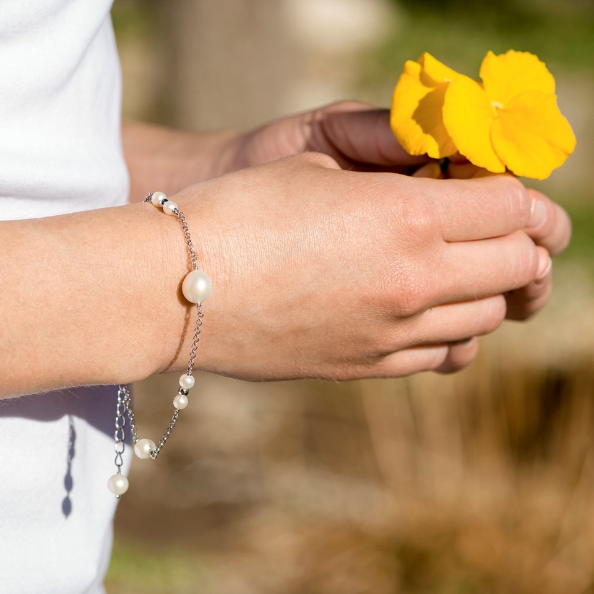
Question: Depth to the bracelet near (124, 407), please. In centimeters, please. Leave out the unit.
Answer: 34.2

Question: Depth to point (15, 97), please. In centimeters, please. Leave out the unit.
Answer: 32.0

Question: Depth to point (267, 217), please. In centimeters, please. Leave out the unit.
Answer: 32.5

Question: Depth to point (538, 90), please. In centimeters, please. Leave out the unit.
Answer: 36.7

